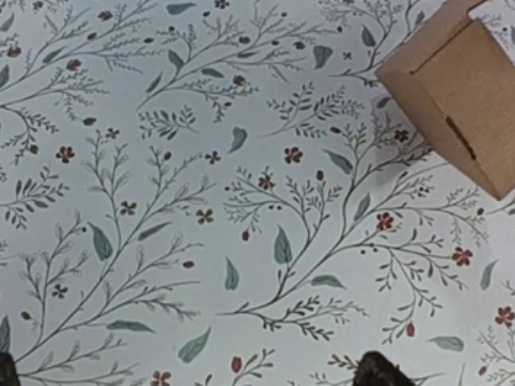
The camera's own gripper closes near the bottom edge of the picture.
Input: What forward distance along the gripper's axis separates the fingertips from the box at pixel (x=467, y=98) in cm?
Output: 17.3 cm
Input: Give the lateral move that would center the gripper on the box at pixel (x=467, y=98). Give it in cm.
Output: 15.8 cm right
